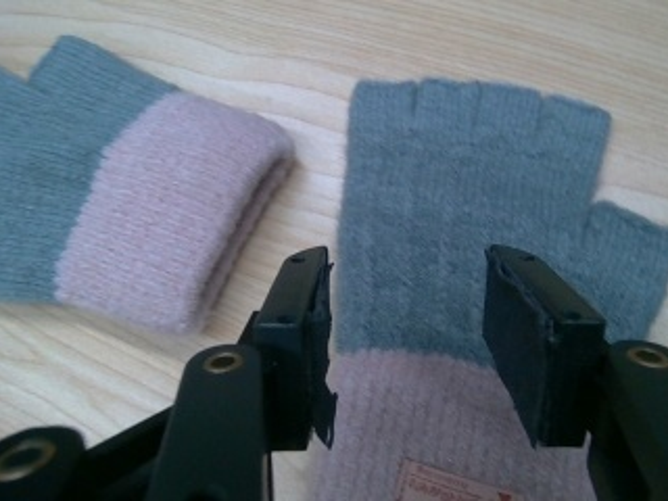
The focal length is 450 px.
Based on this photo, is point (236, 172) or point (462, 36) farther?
point (462, 36)

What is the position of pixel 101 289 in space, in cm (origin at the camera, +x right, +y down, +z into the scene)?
(-7.6, 1.3, 15.5)

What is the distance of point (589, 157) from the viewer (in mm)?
154

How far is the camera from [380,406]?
137 mm

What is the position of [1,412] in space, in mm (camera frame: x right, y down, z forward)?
(-107, 53, 155)

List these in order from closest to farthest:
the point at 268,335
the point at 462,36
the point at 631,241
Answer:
the point at 268,335
the point at 631,241
the point at 462,36

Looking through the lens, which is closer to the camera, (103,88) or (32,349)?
(32,349)

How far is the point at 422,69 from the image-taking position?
175 millimetres

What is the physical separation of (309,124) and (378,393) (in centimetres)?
10.1

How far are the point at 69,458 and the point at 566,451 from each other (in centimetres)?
12.4

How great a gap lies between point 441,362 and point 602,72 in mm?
127

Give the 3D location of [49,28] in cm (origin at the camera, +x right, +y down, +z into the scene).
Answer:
(-12.3, -9.6, 20.5)

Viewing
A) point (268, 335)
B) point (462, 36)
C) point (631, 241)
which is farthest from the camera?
point (462, 36)

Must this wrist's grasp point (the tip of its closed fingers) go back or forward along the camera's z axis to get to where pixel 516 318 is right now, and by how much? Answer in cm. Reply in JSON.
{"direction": "back", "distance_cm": 3.0}

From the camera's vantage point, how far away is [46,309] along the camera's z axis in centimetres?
16.4

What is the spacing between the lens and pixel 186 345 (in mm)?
153

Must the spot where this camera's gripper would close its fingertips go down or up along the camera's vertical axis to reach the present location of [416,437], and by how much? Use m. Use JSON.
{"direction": "down", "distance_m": 0.047}

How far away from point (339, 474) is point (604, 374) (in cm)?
9.1

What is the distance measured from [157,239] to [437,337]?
0.316 ft

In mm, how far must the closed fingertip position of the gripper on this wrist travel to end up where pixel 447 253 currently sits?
44

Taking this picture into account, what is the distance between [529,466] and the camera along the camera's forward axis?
12.5 centimetres

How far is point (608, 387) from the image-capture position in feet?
0.21

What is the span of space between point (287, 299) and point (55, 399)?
0.12m

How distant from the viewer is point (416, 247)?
15.2cm

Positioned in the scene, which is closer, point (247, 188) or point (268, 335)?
point (268, 335)

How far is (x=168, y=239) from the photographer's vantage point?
0.15 meters

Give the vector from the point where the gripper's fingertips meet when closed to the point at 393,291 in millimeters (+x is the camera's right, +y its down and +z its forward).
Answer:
(2, 5, 37)
